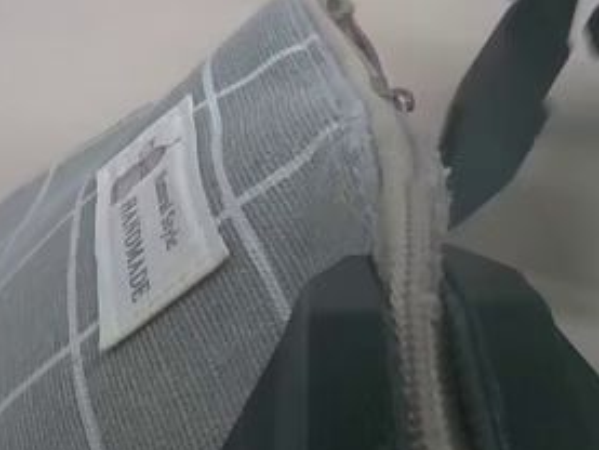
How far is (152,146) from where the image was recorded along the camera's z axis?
16.1cm

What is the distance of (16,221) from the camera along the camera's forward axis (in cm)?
20.9

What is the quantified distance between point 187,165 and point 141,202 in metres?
0.010

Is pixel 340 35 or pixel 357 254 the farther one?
pixel 340 35

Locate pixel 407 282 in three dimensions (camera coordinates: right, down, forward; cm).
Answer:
(1.0, 0.5, 7.9)

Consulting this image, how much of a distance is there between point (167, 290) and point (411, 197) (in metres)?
0.047

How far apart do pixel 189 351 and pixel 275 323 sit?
15mm

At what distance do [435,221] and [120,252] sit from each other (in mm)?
69

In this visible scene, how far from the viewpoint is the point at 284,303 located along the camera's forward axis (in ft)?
0.356

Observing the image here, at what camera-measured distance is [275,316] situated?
0.108m

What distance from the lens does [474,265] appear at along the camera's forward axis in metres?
0.080

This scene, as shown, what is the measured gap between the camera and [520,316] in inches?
2.88

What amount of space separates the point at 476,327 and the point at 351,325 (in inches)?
0.42

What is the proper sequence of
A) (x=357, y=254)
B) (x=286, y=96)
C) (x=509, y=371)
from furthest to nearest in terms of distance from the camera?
1. (x=286, y=96)
2. (x=357, y=254)
3. (x=509, y=371)

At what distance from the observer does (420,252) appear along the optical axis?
0.083 metres

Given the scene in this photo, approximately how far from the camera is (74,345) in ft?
0.442

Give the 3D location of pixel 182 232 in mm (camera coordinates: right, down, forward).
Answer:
(-18, 1, 134)

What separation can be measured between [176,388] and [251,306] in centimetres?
1.5

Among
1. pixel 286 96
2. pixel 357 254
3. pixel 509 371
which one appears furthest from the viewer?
pixel 286 96

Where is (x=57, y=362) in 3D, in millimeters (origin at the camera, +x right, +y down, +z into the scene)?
(-38, 22, 136)

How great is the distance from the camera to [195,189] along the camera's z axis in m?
0.140

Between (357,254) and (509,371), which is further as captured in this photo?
(357,254)
